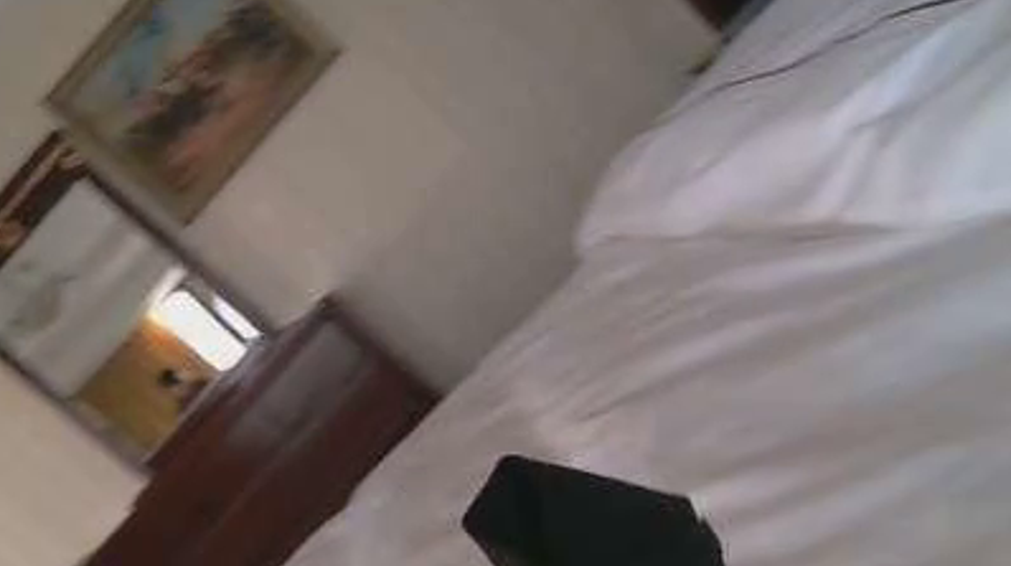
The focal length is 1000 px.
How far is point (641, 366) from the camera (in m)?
0.818
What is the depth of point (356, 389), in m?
3.095
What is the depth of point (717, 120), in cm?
101.2
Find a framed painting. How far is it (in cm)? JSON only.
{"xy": [191, 74], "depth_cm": 334.6}
